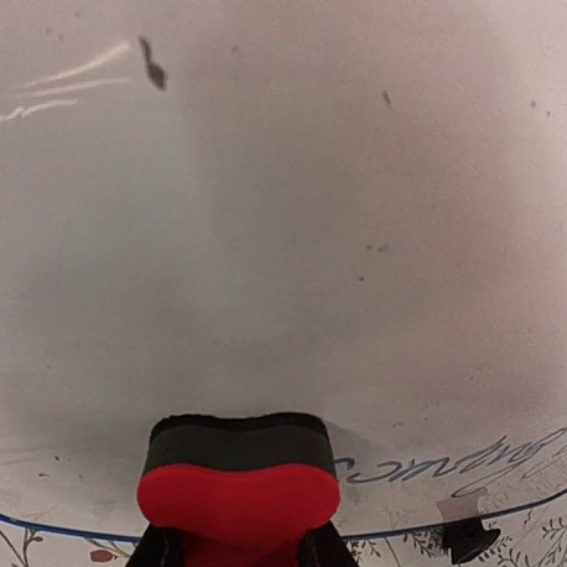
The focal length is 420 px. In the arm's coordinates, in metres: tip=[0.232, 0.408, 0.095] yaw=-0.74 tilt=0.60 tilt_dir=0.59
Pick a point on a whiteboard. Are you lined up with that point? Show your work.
Whiteboard: at (233, 224)
Spot straight below the gripper: (240, 511)
Error right in the image ≈ -0.008 m
Error up in the image ≈ 0.055 m
Image right, in the arm's axes = (cos(yaw), sin(yaw)) = (cos(-0.74), sin(-0.74)) = (0.738, -0.674)
Image up, in the arm's axes = (-sin(yaw), cos(yaw)) = (0.674, 0.738)
Move = error right × image right + error up × image up = -0.008 × (0.738, -0.674) + 0.055 × (0.674, 0.738) = (0.031, 0.046) m
Goal = tip + move = (0.232, 0.408) + (0.031, 0.046) = (0.263, 0.454) m
Length of the move = √(0.031² + 0.046²) = 0.055 m
Lined up (within 0.02 m)? 0.055 ≥ 0.02, so no
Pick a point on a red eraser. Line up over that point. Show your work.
Red eraser: at (238, 476)
Spot straight below the gripper: (240, 511)
Error right in the image ≈ -0.005 m
Error up in the image ≈ 0.017 m
Image right, in the arm's axes = (cos(yaw), sin(yaw)) = (cos(-0.74), sin(-0.74)) = (0.738, -0.674)
Image up, in the arm's axes = (-sin(yaw), cos(yaw)) = (0.674, 0.738)
Move = error right × image right + error up × image up = -0.005 × (0.738, -0.674) + 0.017 × (0.674, 0.738) = (0.008, 0.016) m
Goal = tip + move = (0.232, 0.408) + (0.008, 0.016) = (0.240, 0.424) m
Length of the move = √(0.008² + 0.016²) = 0.018 m
Lined up before the move (within 0.02 m)? 0.018 < 0.02, so yes
